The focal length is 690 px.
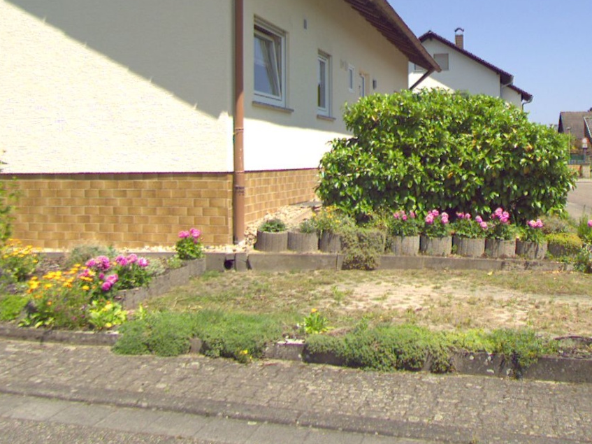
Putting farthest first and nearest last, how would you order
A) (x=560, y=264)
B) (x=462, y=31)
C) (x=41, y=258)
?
1. (x=462, y=31)
2. (x=560, y=264)
3. (x=41, y=258)

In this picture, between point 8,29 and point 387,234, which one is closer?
point 387,234

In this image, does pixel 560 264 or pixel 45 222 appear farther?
pixel 45 222

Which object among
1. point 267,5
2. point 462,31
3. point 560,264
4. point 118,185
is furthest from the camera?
point 462,31

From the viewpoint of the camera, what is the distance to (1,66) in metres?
9.28

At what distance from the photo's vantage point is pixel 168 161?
864cm

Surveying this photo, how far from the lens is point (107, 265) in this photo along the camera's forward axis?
6681 millimetres

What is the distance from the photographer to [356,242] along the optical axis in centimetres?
804

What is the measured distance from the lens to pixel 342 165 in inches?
349

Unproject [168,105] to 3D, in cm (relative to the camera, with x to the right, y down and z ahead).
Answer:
(-154, -138, 860)

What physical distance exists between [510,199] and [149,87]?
4817 millimetres

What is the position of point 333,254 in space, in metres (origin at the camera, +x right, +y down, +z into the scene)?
(0.43, 0.35, 8.01)

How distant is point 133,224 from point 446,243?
387 centimetres

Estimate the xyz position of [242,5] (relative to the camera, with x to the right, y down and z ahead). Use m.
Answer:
(-0.64, -2.52, 8.32)

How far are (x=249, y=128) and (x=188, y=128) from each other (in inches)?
33.9

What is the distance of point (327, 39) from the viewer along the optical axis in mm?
12437

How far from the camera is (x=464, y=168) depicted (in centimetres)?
854

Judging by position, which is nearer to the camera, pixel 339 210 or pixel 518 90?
pixel 339 210

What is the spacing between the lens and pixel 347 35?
45.4 feet

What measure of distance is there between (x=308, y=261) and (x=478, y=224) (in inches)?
83.2

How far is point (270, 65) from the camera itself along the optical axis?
1045 cm

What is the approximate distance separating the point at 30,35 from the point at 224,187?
3.25 metres

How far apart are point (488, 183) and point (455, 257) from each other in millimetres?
1139
